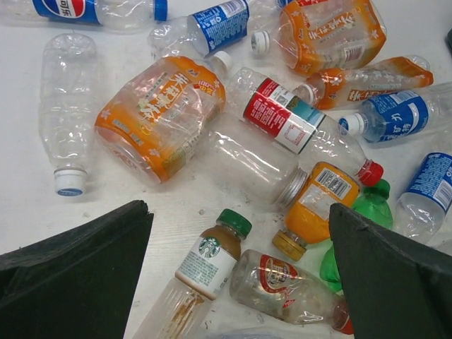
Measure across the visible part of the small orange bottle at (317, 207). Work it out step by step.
Actual size ≈ 11.4 cm
Endpoints: (286, 255), (342, 171)
Size in the image = √((342 - 286)² + (255 - 171)²) = 101 px
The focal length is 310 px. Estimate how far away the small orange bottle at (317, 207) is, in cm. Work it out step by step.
Depth = focal length × actual size / size in the image = 310 × 11.4 / 101 = 35.0 cm
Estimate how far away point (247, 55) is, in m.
0.469
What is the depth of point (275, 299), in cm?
31.5
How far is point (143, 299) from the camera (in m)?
0.344
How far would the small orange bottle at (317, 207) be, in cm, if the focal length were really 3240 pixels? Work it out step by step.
Depth = focal length × actual size / size in the image = 3240 × 11.4 / 101 = 365.7 cm
